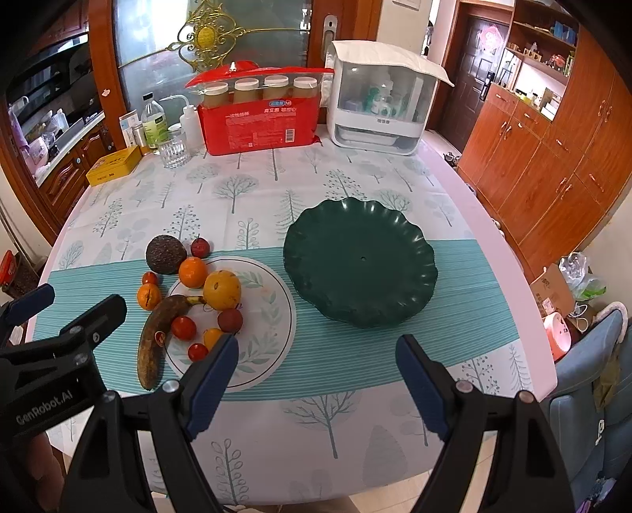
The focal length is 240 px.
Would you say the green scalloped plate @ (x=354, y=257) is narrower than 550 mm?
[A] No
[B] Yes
B
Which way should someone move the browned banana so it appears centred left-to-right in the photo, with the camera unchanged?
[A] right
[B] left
A
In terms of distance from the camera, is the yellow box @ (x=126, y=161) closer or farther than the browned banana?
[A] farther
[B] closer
A
